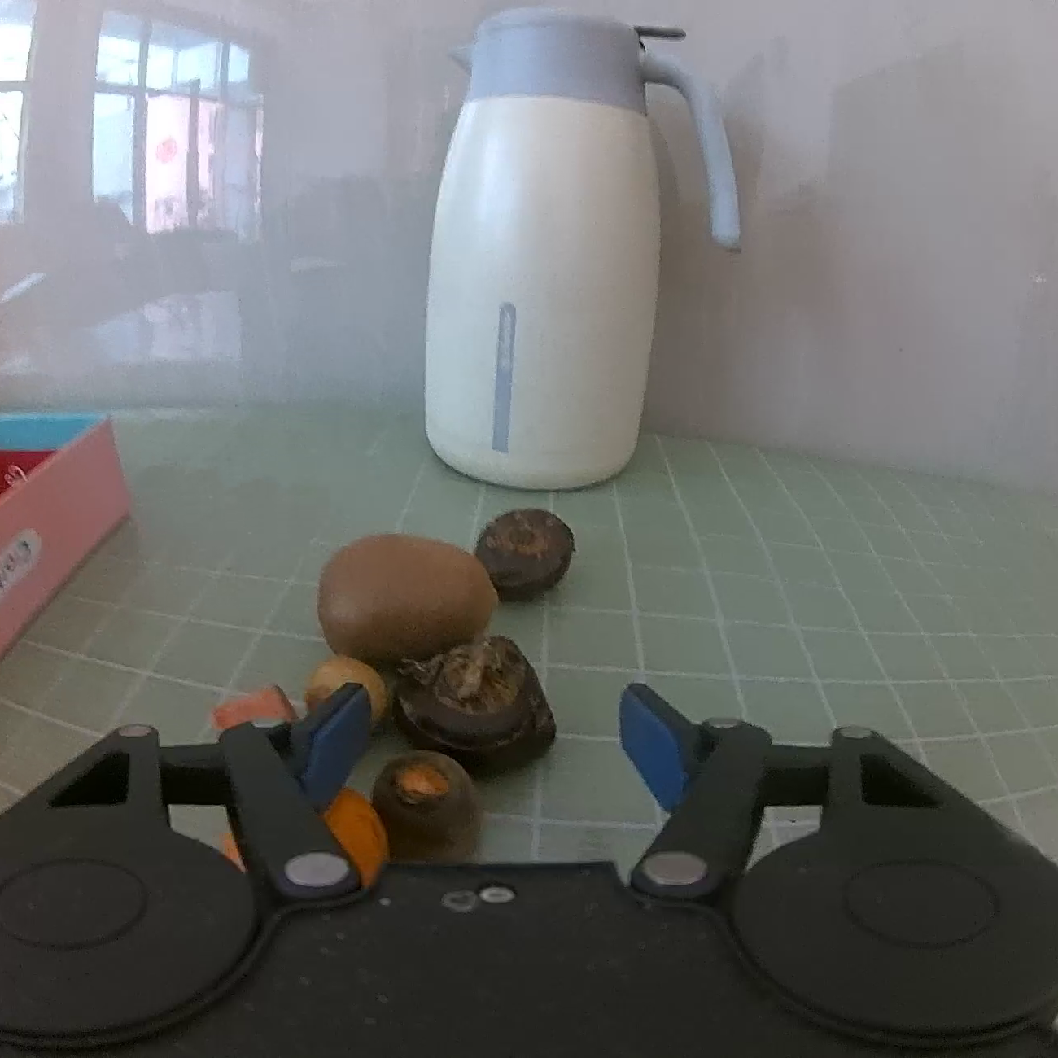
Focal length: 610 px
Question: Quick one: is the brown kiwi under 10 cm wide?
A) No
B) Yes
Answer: B) Yes

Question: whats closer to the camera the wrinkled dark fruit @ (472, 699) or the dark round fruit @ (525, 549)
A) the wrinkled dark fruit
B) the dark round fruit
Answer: A) the wrinkled dark fruit

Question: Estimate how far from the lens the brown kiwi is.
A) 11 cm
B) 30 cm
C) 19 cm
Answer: C) 19 cm

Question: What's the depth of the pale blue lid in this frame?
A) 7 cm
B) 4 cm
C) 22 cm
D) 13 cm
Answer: C) 22 cm

